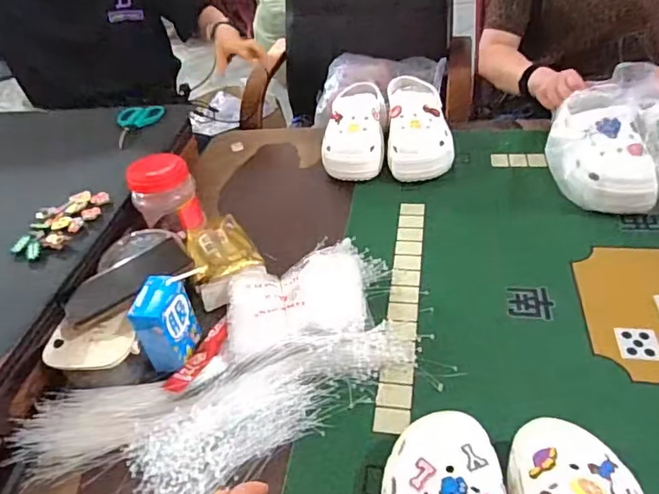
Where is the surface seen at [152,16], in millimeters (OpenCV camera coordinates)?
(-429, -559, 1234)

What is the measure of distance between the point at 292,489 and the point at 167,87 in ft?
3.56

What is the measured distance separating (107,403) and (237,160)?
553 millimetres

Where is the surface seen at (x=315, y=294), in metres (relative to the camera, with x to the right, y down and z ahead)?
(-0.018, 0.060, 0.677)

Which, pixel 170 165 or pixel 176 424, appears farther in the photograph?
pixel 170 165

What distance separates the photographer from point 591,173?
2.500 ft

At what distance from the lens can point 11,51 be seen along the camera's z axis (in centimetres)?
120.7

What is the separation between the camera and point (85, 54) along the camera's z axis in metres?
1.25

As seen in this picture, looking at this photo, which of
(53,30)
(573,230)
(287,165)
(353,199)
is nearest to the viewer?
(573,230)

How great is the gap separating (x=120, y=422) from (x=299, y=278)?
0.27 metres

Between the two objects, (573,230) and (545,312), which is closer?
(545,312)

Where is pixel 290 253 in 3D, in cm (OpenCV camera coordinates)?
(-6.0, 0.9, 80.0)

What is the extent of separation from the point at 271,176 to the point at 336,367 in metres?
0.46

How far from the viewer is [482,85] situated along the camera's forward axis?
127.5 centimetres

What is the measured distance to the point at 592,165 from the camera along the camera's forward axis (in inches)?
30.66

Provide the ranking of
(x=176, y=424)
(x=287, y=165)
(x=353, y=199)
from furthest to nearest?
1. (x=287, y=165)
2. (x=353, y=199)
3. (x=176, y=424)

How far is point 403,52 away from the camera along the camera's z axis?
150.3cm

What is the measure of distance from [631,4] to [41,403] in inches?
47.98

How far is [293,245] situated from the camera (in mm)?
813

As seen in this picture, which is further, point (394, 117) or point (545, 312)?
point (394, 117)

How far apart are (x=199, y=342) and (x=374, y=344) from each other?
0.23 metres

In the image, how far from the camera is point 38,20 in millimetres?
1187

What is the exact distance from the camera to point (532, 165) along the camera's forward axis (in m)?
0.90
